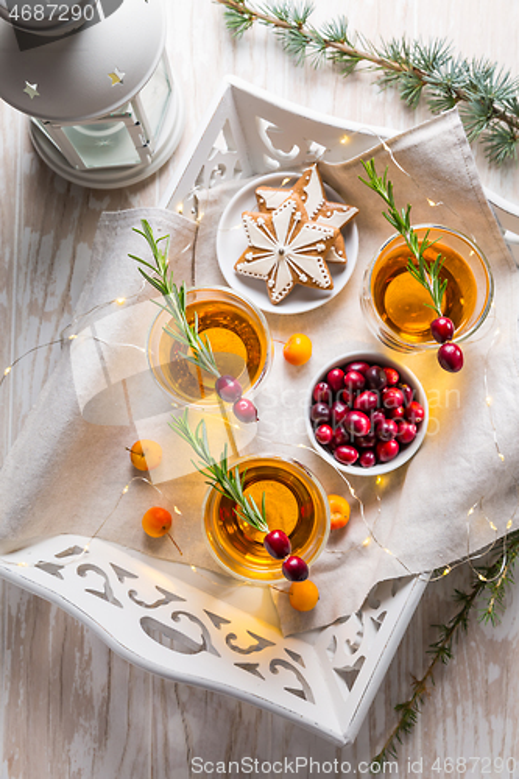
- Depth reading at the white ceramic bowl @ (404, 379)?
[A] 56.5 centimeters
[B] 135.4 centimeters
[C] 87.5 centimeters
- A
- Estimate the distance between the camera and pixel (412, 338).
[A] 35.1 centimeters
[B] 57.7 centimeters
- B
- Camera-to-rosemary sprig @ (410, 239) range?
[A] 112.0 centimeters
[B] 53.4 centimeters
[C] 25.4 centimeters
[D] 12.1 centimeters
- B
